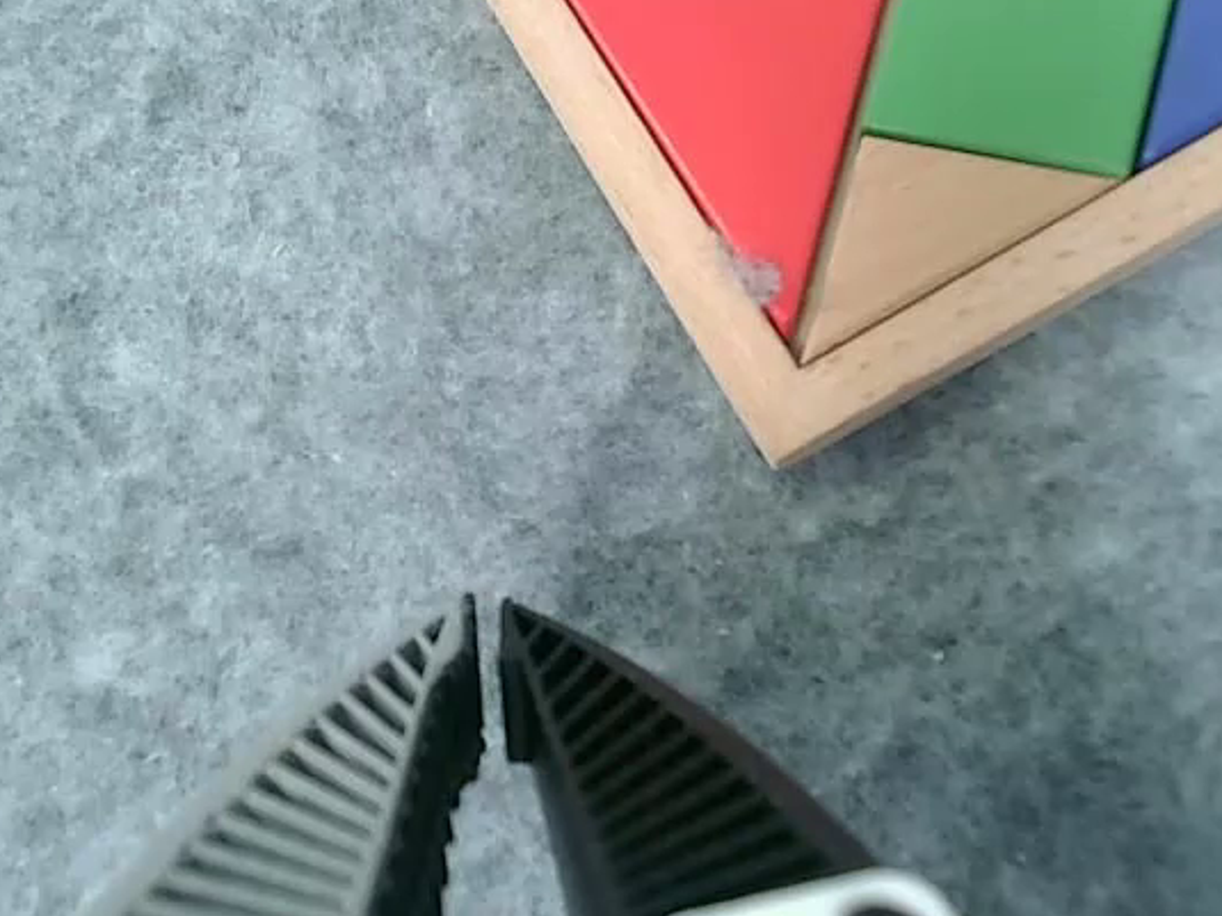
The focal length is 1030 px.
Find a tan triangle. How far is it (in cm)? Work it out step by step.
Position in the image: (930, 213)
Edge pixels: (883, 140), (959, 273)
Size in pixels = sqrt((959 - 883)**2 + (273 - 140)**2) = 153 px
Real size ~ 2.2 cm
Depth = focal length * real size / size in pixels = 1030 * 2.2 / 153 = 14.8 cm
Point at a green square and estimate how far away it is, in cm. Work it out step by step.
Position in the image: (1026, 30)
Edge pixels: (891, 16), (1157, 63)
Size in pixels = sqrt((1157 - 891)**2 + (63 - 16)**2) = 270 px
Real size ~ 3.6 cm
Depth = focal length * real size / size in pixels = 1030 * 3.6 / 270 = 13.7 cm
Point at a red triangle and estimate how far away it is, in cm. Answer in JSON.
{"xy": [732, 23], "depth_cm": 15.4}
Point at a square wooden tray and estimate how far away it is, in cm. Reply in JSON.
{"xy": [793, 407], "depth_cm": 14.1}
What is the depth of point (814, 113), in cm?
14.8
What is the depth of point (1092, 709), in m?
0.133
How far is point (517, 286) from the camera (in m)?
0.164
